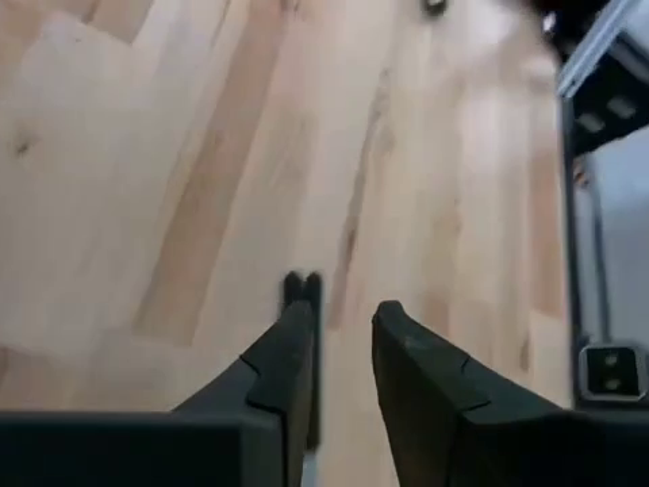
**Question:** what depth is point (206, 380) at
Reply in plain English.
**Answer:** Approximately 8.9 inches.

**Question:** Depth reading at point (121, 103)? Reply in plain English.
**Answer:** Somewhere near 9.6 inches.

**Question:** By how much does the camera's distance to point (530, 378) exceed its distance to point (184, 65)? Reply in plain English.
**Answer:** 3.1 inches behind.

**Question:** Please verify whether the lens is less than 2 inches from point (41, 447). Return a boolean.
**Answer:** True

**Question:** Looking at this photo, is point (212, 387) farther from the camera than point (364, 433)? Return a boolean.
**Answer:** False

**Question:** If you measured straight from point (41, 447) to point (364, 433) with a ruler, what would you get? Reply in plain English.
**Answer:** 10.0 inches

